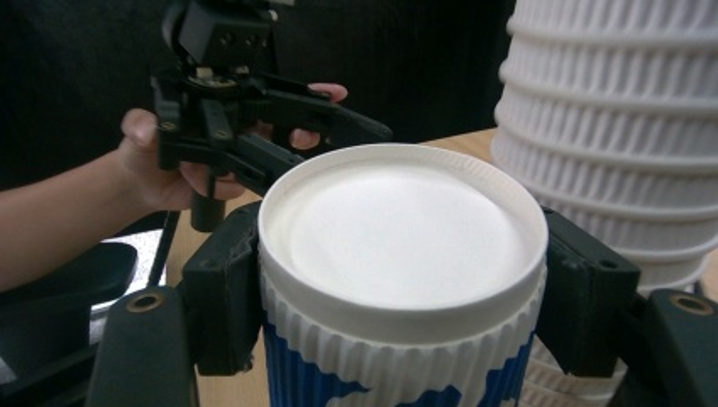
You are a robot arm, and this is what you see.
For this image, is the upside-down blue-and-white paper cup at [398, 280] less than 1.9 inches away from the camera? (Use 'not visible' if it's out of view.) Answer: no
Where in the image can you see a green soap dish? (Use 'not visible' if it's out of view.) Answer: not visible
